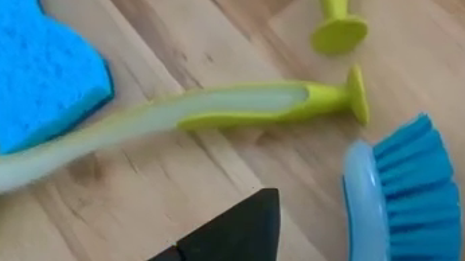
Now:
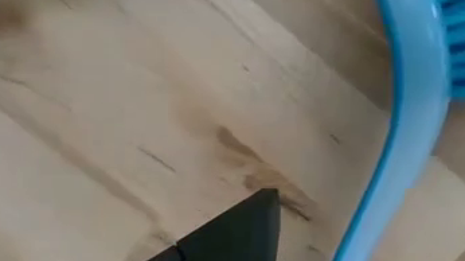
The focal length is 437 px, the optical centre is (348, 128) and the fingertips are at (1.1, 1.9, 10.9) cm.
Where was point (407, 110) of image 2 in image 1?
out of view
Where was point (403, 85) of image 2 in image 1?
[354, 254]
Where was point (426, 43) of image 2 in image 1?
[372, 224]
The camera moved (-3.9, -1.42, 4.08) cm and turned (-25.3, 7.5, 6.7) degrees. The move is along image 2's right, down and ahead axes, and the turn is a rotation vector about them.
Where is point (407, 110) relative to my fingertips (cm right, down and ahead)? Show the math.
In image 1: out of view, so can't triangulate
Depth by eye ≈ 14.3 cm
Right of the camera = (x - centre x) * depth / focal length = (407 - 348) * 14.3 / 437 = 1.9 cm
Down from the camera = (y - centre y) * depth / focal length = (110 - 128) * 14.3 / 437 = -0.6 cm
From the fingertips = (right, down, depth) - fingertips = (1.9, -0.6, 14.3) - (1.1, 1.9, 10.9) = (0.8, -2.5, 3.4) cm
Would closing now pinch that exact spot? no
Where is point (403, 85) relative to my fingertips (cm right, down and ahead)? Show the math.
In image 1: (354, 254)
Lens distortion: small
Corrected for the turn = (354, 254) rotated by (25.3, -7.5, -6.7) degrees = (299, 59)
Parallax in x = 299 - 403 = -104 px
Pixels from centre = 299 - 348 = -49 px
Depth = (focal length * move right - pixels from centre * move ahead) / parallax = (437 * (-3.9) - (-49) * 4.08) / (-104) = (-1704.3 - (-199.92)) / (-104) = -1504.38 / (-104) = 14.5 cm
Right of the camera = (x - centre x) * depth / focal length = (403 - 348) * 14.5 / 437 = 1.8 cm
Down from the camera = (y - centre y) * depth / focal length = (85 - 128) * 14.5 / 437 = -1.4 cm
From the fingertips = (right, down, depth) - fingertips = (1.8, -1.4, 14.5) - (1.1, 1.9, 10.9) = (0.7, -3.3, 3.6) cm
Would closing now pinch that exact spot? no
